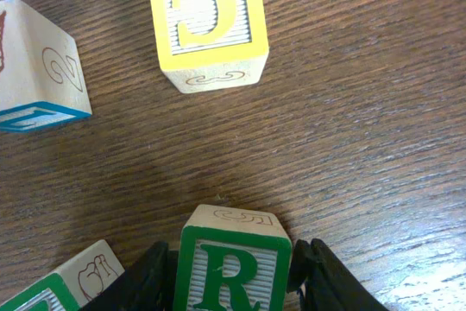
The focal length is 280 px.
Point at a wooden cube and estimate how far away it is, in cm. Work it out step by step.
Pixel: (236, 249)
Edges: (179, 256), (287, 269)
Size in pixels = √((287 − 179)² + (269 − 256)²) = 109 px
True size ≈ 3.0 cm
Distance = focal length × true size / size in pixels = 280 × 3.0 / 109 = 7.7 cm
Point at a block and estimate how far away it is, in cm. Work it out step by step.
Pixel: (210, 34)
Edges: (157, 48), (266, 34)
Size in pixels = √((266 − 157)² + (48 − 34)²) = 110 px
True size ≈ 3.2 cm
Distance = focal length × true size / size in pixels = 280 × 3.2 / 110 = 8.1 cm
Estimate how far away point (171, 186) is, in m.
0.113
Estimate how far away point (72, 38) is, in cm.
11.2
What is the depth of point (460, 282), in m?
0.106
